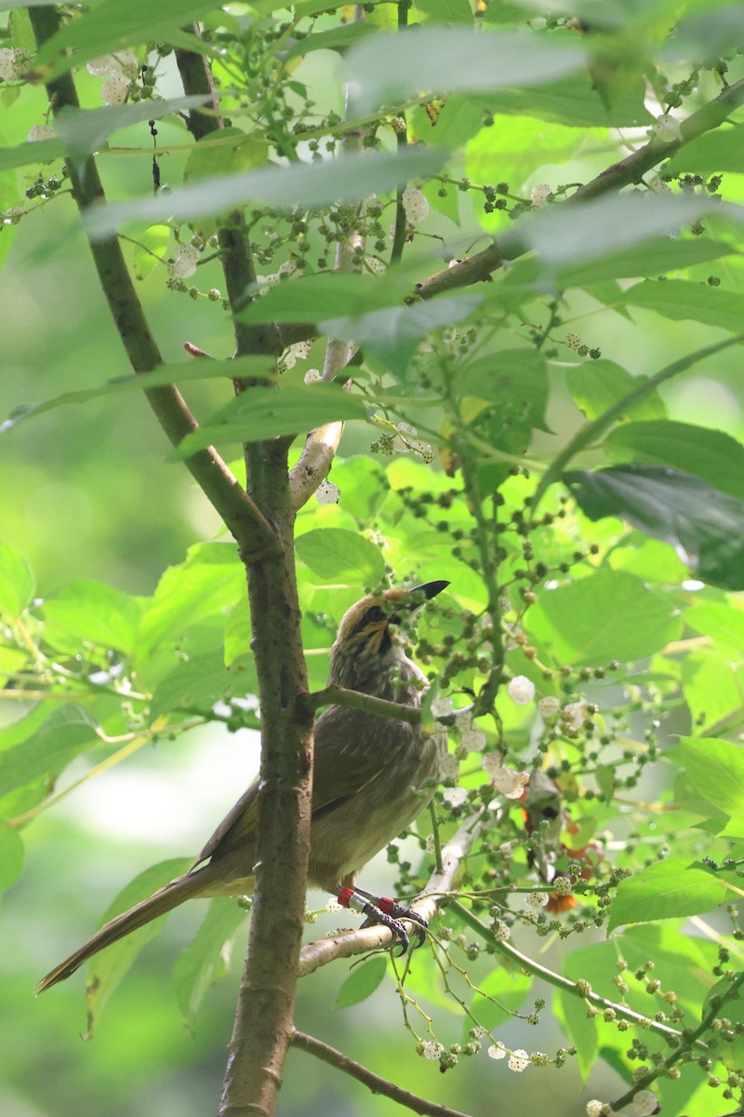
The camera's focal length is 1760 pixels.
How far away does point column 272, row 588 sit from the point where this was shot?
57.8 centimeters
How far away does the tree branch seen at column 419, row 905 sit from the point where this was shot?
65.4 centimeters
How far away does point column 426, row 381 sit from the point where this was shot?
47.6 centimeters
